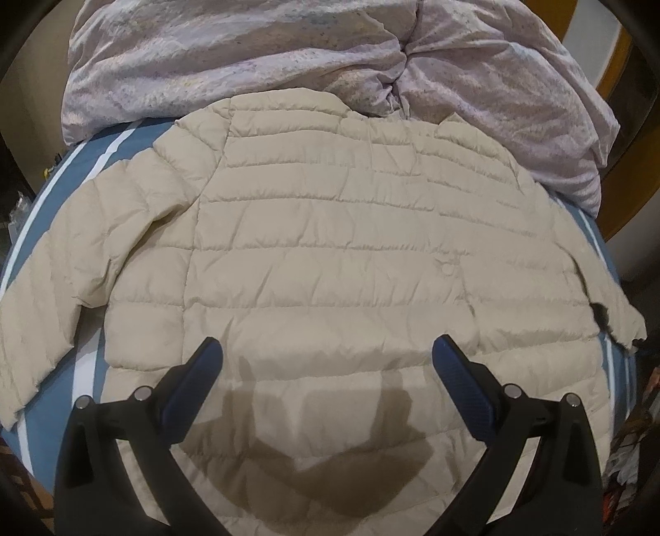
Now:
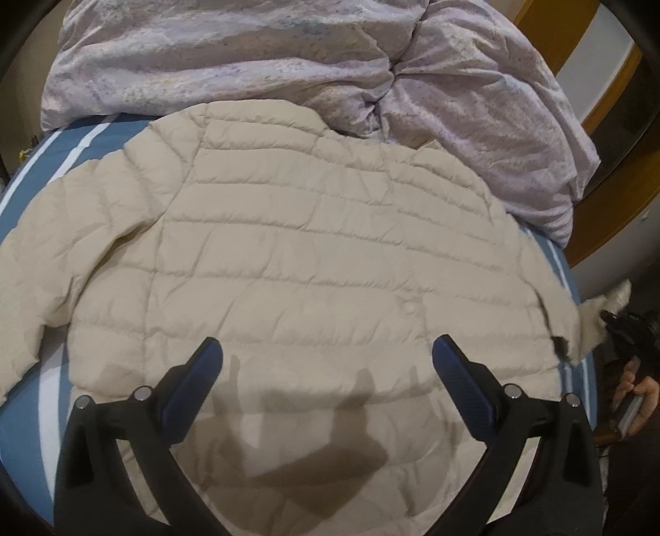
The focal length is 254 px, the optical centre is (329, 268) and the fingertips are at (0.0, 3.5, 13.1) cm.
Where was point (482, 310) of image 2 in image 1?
[519, 273]
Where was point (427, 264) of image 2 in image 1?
[461, 229]
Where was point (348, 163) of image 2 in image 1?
[373, 139]
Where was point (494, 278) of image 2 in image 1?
[529, 243]
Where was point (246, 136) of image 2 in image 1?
[272, 122]
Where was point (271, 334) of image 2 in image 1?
[310, 297]
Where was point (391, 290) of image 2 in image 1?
[428, 253]
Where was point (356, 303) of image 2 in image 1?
[394, 265]
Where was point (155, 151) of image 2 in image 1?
[184, 144]
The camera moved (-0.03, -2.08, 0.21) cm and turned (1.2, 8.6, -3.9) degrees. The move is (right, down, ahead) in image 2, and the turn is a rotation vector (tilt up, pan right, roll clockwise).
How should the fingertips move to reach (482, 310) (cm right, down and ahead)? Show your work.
Same point in image 1: (519, 273)
Lens distortion: too large to triangulate
Depth by eye: about 21.4 cm
Right of the camera: about 15.0 cm
Down from the camera: about 4.1 cm
Offset = (right, down, depth) - fingertips = (15.0, 4.1, 21.4) - (0.0, 3.5, 13.1) = (15.0, 0.6, 8.3) cm
Would closing now pinch that exact spot? no
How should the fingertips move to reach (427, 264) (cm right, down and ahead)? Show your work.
Same point in image 1: (461, 229)
Lens distortion: too large to triangulate
Depth by eye: about 22.3 cm
Right of the camera: about 9.1 cm
Down from the camera: about -0.4 cm
Offset = (right, down, depth) - fingertips = (9.1, -0.4, 22.3) - (0.0, 3.5, 13.1) = (9.1, -3.9, 9.2) cm
Would closing now pinch that exact spot? no
